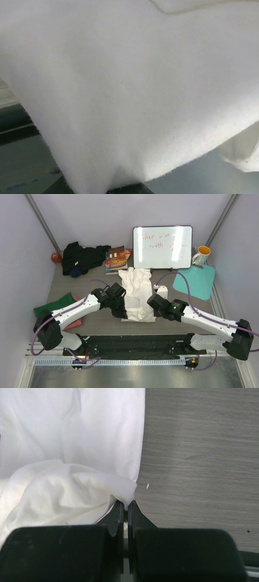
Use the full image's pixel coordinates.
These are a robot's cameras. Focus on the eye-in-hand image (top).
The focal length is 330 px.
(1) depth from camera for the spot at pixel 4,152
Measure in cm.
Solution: ~27.0 centimetres
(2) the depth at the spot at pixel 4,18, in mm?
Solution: ~180 millimetres
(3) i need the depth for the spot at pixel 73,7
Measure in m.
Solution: ~0.191 metres
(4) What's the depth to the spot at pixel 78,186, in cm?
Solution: ~9.2 centimetres
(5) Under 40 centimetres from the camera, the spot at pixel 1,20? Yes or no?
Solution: yes
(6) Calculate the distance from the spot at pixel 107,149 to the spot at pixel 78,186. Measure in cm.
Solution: ~2.0 centimetres
